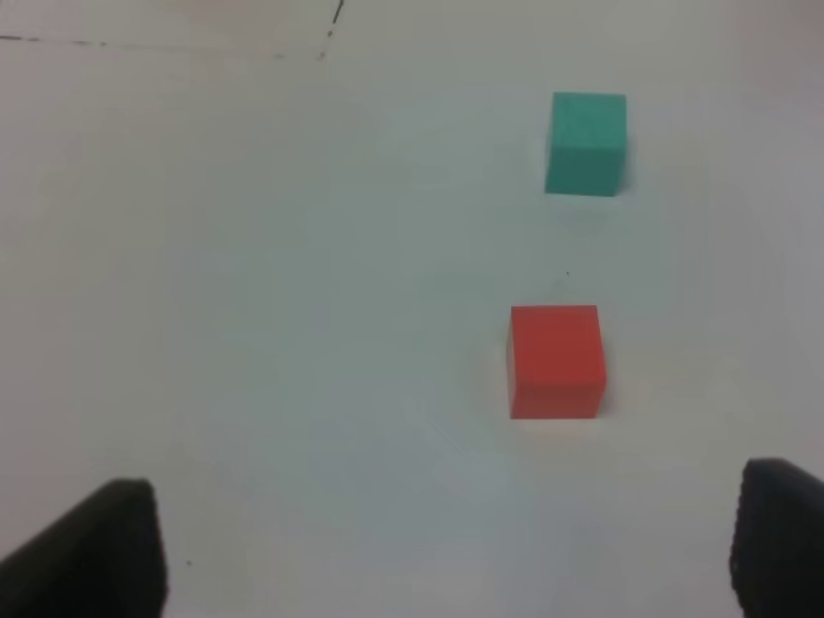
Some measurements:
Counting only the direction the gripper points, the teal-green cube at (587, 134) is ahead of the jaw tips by 13 inches.
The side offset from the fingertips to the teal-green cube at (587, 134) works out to 4 inches to the right.
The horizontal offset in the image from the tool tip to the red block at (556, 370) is 3 inches to the right.
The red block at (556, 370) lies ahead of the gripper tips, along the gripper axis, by 8 inches.
